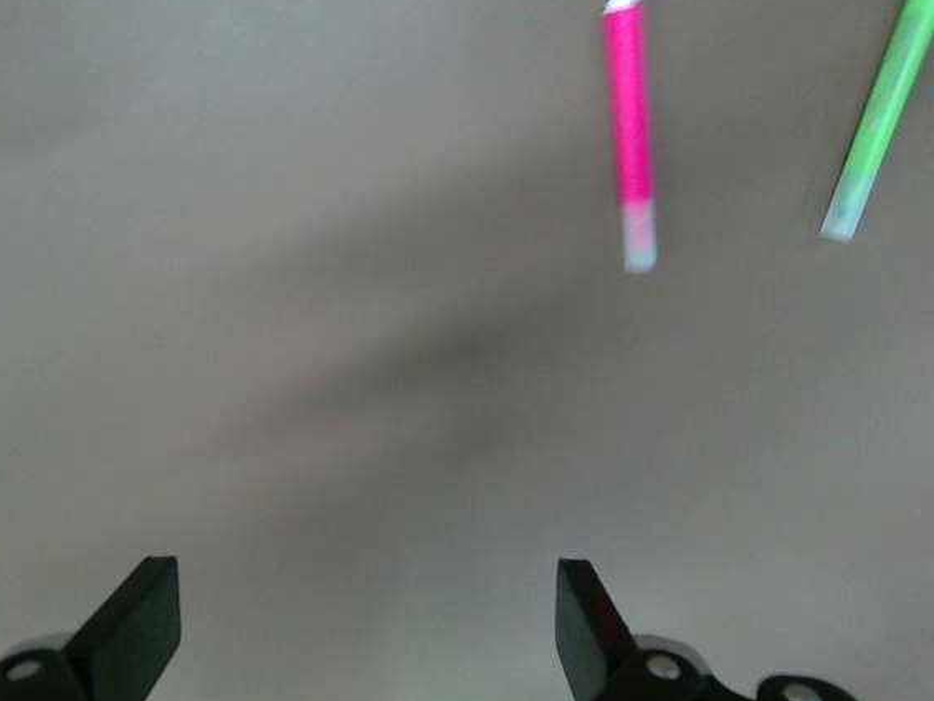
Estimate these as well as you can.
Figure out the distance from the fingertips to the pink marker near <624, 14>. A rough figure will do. 26 cm away.
